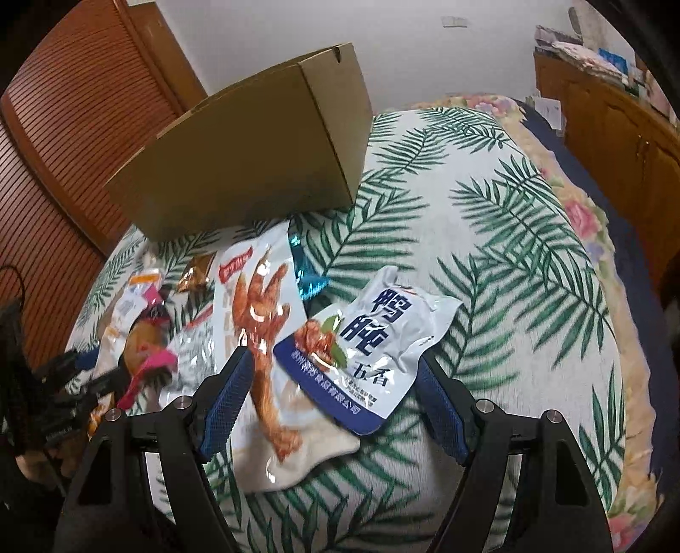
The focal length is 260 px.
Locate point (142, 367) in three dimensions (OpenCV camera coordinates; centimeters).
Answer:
(-13.1, 5.8, 13.8)

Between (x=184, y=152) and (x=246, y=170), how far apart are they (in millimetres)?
61

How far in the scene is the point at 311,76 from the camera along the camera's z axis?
0.429 feet

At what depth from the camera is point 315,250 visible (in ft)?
0.634

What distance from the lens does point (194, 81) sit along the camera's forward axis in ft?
4.643

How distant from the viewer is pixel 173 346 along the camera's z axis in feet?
0.530

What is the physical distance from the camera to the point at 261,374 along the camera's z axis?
128mm

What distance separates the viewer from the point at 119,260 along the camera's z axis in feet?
1.172

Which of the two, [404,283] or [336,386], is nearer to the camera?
[336,386]

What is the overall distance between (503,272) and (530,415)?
85 mm

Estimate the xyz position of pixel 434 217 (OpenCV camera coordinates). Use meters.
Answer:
(0.074, -0.048, 0.177)

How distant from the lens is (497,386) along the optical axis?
10.1 cm

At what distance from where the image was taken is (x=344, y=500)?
9.2cm

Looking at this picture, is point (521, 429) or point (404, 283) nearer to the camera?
point (521, 429)

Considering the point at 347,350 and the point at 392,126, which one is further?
the point at 392,126

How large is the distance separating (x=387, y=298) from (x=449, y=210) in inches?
3.55

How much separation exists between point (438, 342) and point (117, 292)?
0.409m

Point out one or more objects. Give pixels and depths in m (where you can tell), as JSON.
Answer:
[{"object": "slatted wooden door", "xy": [68, 141]}, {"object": "chicken-feet packet", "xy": [259, 323], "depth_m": 0.146}, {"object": "white-and-blue pouch", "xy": [374, 340], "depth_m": 0.126}]
